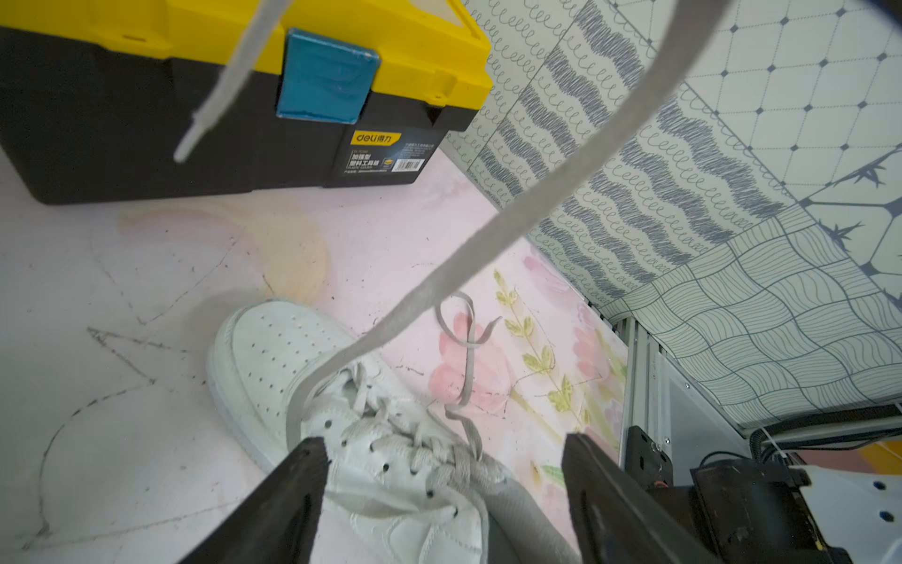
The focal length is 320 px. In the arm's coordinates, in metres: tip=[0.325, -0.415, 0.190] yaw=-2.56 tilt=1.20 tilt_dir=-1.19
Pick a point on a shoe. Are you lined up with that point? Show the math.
Shoe: at (421, 494)
Spot straight below the gripper: (353, 494)
Error right in the image: about 0.031 m
Error up in the image: about -0.001 m
Image right, in the arm's axes = (cos(yaw), sin(yaw)) = (cos(-2.56), sin(-2.56)) = (-0.836, -0.549)
Image up, in the arm's axes = (-sin(yaw), cos(yaw)) = (0.549, -0.836)
Move = error right * image right + error up * image up = 0.031 * (-0.836, -0.549) + (-0.001) * (0.549, -0.836) = (-0.026, -0.016) m
Target = tip + move = (0.325, -0.415) + (-0.026, -0.016) = (0.299, -0.431) m
Distance to move = sqrt((-0.026)^2 + (-0.016)^2) = 0.031 m
Lined up (within 0.02 m)? 0.031 >= 0.02, so no
